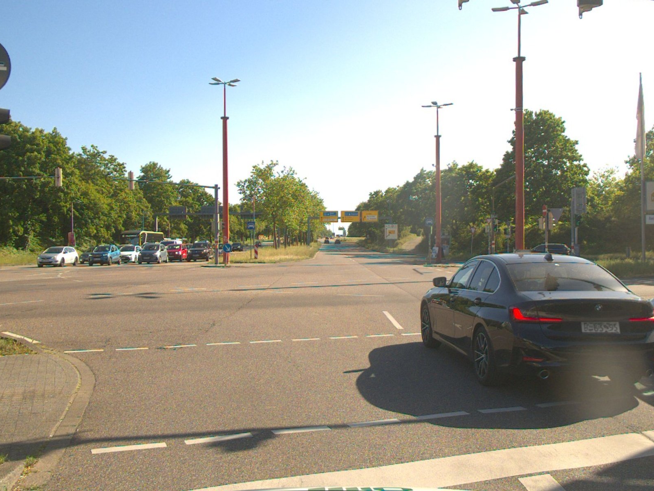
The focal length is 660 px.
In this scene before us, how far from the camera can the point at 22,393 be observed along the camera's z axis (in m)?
6.88

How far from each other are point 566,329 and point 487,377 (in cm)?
151

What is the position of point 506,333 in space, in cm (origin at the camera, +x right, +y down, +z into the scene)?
(187, 87, 686)

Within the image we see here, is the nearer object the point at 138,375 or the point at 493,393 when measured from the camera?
the point at 493,393

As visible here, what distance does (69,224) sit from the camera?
255 feet

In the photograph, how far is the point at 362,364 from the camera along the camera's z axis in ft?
28.6

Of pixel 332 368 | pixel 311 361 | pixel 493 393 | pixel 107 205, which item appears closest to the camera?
pixel 493 393

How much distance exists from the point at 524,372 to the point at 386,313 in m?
8.16

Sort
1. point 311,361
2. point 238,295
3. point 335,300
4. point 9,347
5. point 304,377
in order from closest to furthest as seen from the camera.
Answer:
1. point 304,377
2. point 311,361
3. point 9,347
4. point 335,300
5. point 238,295

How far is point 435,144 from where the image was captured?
5504 centimetres

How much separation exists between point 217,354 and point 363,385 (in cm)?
280

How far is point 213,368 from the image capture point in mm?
8460

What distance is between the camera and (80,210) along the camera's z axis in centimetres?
7425

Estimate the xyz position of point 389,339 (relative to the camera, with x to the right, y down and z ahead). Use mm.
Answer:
(1034, 1489, 10967)

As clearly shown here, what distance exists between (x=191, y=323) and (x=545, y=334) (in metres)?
7.93

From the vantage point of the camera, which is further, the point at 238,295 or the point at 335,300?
the point at 238,295

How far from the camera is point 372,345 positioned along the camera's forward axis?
10.3 m

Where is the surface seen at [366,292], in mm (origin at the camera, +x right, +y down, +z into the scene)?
(1232, 1410, 20819)

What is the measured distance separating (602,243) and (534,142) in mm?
11926

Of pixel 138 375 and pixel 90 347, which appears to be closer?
pixel 138 375

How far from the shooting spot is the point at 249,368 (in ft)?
27.7

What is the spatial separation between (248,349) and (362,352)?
5.60ft

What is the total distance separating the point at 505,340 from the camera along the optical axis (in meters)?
6.96
